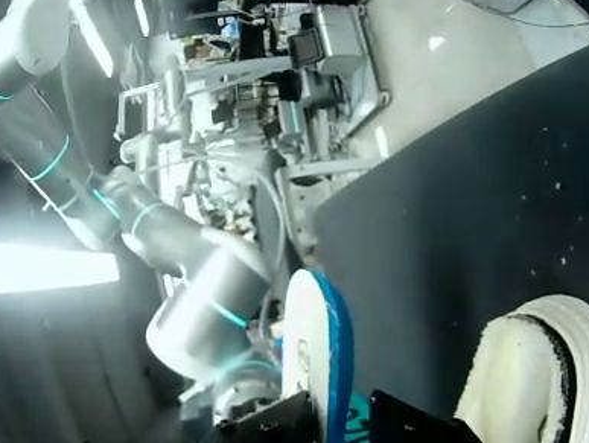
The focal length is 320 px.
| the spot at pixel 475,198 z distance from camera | 20.5 cm |
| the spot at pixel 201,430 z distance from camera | 151.4 cm |
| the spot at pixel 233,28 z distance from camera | 197.5 cm |
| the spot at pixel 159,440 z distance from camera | 352.3 cm |
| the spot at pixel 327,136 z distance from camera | 263.9 cm |
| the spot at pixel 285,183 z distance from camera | 126.7 cm |
